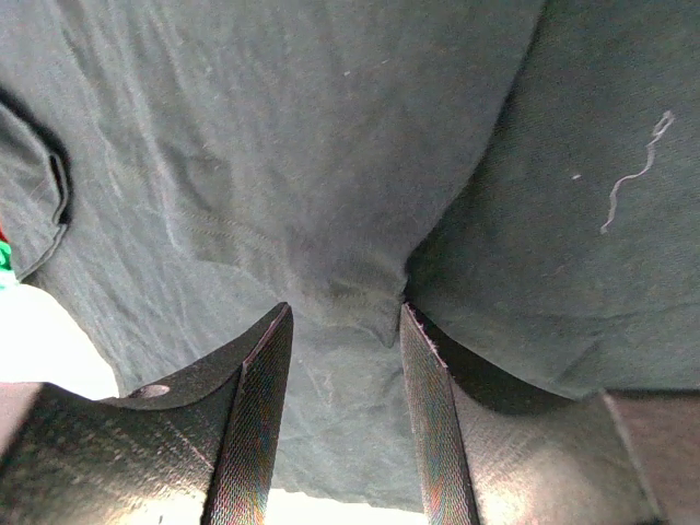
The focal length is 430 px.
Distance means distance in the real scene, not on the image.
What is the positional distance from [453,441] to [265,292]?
0.140 m

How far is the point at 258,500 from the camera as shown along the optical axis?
9.6 cm

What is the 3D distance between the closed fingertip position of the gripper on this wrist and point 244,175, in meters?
0.065

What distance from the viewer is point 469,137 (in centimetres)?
10.8

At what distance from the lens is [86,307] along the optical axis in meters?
0.382

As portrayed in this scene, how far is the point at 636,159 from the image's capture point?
0.090m

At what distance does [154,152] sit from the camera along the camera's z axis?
7.26 inches

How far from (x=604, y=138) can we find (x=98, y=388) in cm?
59.0

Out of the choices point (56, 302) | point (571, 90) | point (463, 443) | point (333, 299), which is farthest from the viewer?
point (56, 302)

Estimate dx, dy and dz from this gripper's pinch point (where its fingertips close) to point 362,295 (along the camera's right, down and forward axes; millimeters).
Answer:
(7, -6, 5)

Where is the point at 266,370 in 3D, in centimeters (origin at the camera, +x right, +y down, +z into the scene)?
(-2.0, 2.5, 9.9)

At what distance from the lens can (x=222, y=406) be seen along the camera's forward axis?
0.068 m

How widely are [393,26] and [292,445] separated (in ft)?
0.799

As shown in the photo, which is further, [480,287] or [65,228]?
[65,228]

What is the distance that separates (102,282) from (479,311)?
297 mm

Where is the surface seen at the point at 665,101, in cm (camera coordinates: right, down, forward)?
(6.1, -3.1, 8.2)

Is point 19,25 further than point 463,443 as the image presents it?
Yes

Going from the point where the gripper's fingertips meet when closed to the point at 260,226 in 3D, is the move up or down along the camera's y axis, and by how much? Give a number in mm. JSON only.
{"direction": "up", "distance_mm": 32}

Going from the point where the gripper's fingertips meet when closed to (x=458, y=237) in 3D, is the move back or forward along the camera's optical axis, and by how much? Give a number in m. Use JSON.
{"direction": "back", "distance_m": 0.025}

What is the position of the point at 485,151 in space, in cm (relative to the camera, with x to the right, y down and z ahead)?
(3.4, -2.8, 10.8)

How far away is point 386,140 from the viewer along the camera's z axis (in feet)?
0.399

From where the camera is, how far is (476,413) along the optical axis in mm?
58

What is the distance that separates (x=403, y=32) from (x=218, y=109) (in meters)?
0.079

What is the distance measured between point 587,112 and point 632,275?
4.1 centimetres

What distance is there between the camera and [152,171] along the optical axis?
7.72 inches

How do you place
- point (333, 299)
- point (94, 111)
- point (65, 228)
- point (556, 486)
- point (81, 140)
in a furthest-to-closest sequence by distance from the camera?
point (65, 228), point (81, 140), point (94, 111), point (333, 299), point (556, 486)

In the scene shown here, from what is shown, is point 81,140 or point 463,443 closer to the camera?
point 463,443
